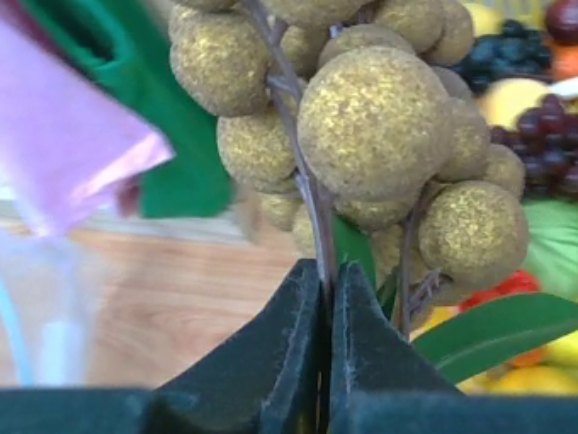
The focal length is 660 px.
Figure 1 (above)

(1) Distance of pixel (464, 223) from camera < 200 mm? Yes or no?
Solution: Yes
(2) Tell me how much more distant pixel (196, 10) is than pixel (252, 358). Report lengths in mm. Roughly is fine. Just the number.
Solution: 38
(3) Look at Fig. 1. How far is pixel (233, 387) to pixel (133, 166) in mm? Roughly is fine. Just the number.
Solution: 388
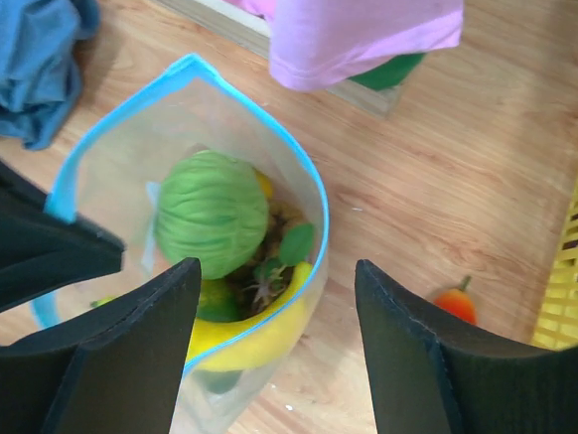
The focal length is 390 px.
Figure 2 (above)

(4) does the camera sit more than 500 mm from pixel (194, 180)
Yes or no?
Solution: No
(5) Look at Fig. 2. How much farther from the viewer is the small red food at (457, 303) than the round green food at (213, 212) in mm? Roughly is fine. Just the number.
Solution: 104
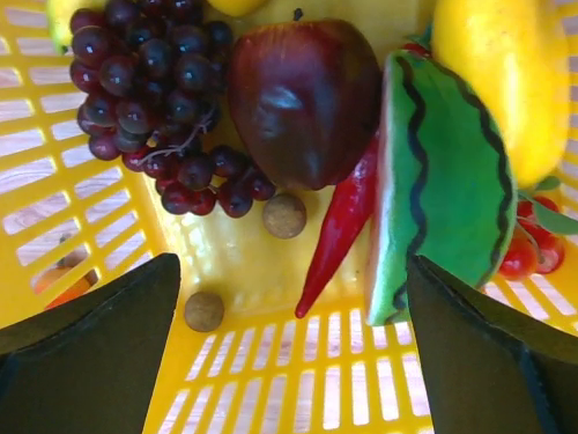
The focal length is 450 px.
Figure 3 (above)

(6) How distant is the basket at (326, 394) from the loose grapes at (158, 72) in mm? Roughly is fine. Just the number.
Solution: 178
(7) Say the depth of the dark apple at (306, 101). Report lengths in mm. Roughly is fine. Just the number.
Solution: 200
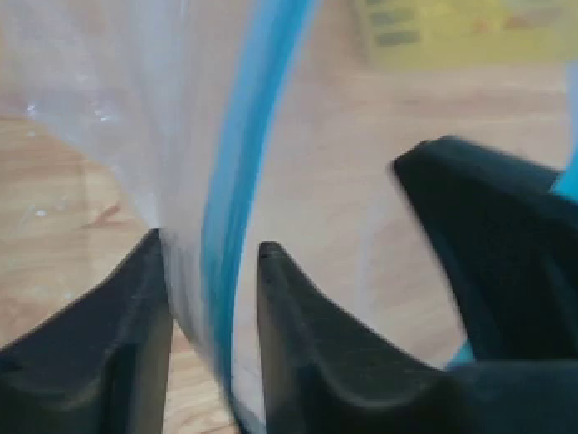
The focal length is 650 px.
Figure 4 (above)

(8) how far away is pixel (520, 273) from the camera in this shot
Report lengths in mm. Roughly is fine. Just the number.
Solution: 137
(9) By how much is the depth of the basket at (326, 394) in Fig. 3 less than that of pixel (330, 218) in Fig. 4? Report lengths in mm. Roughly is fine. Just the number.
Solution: 224
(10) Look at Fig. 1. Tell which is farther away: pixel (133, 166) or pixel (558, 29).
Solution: pixel (558, 29)
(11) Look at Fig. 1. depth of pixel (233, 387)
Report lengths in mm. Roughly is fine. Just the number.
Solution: 82
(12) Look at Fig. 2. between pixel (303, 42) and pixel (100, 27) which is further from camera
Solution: pixel (100, 27)
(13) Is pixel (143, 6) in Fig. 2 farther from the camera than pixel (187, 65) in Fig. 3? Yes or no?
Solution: Yes
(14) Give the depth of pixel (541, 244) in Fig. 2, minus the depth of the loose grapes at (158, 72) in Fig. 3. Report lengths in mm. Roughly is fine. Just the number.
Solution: 178
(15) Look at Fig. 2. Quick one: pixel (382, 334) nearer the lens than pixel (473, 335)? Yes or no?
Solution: No
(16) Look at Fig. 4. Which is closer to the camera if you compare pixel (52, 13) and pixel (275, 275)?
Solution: pixel (275, 275)
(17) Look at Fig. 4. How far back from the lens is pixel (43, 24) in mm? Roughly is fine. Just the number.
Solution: 319
